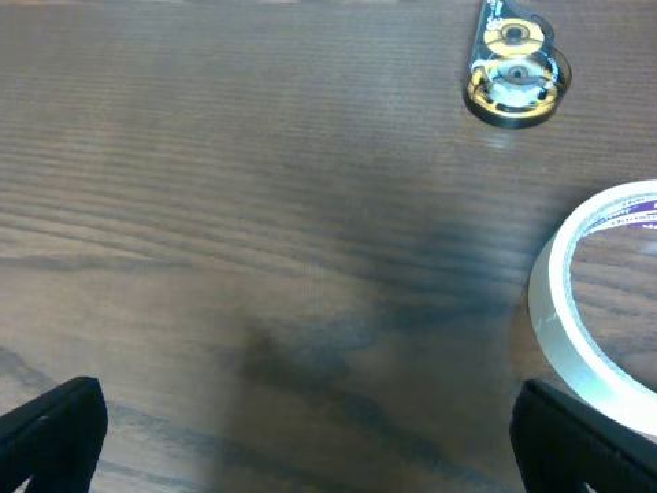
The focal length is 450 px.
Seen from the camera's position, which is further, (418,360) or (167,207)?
(167,207)

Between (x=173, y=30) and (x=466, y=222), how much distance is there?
8.48 inches

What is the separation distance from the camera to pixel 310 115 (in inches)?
9.19

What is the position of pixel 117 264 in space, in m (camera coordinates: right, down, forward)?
(-0.100, 0.009, 0.205)

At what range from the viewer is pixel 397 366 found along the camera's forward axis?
0.175 m

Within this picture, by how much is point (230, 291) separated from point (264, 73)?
0.427 feet

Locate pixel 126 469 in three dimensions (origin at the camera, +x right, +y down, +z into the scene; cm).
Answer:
(-7.8, 8.6, 16.6)

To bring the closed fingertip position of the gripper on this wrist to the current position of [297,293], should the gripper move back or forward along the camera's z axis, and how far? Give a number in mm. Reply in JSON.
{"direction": "forward", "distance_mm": 96}

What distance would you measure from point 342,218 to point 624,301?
11.8 cm

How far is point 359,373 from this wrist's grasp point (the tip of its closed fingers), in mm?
83

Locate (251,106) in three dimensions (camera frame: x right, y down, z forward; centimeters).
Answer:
(-4.2, -7.6, 24.0)

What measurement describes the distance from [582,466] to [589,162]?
17.0 cm

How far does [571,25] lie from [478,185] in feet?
0.385

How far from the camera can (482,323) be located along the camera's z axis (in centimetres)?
18.0

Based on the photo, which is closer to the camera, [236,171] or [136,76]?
[236,171]

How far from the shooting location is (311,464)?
162mm

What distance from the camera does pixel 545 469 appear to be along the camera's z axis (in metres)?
0.086

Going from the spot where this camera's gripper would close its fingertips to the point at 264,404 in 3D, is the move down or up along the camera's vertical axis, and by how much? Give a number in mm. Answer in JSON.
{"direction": "down", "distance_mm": 28}

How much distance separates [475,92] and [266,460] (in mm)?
191

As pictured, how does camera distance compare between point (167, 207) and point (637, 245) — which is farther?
point (167, 207)

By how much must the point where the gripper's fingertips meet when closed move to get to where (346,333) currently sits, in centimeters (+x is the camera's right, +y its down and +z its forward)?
(1.3, 0.2, 8.7)

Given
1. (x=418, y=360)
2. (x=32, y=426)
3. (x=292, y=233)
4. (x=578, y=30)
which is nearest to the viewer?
(x=32, y=426)

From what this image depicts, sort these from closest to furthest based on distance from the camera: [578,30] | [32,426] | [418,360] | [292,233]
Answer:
[32,426] < [418,360] < [292,233] < [578,30]

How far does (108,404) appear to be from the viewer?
0.177 meters

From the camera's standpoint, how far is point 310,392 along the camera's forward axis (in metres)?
0.173

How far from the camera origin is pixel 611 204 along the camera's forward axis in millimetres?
171

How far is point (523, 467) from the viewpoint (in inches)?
3.68
